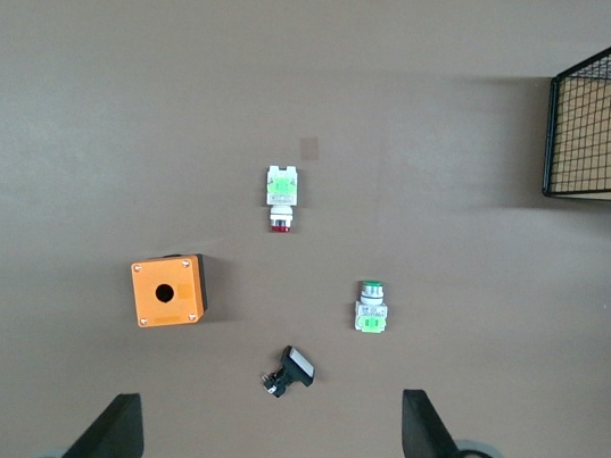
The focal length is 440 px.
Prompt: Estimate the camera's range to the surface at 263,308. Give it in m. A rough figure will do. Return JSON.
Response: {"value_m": 0.58}

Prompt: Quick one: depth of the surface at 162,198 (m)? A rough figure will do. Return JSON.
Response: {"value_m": 0.57}

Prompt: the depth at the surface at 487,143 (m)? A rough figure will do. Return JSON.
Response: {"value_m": 0.58}

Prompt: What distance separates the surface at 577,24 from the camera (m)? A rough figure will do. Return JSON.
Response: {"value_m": 0.58}

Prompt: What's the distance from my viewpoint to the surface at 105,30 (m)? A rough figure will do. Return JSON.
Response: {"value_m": 0.56}

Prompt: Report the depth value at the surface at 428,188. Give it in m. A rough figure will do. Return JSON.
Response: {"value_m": 0.58}

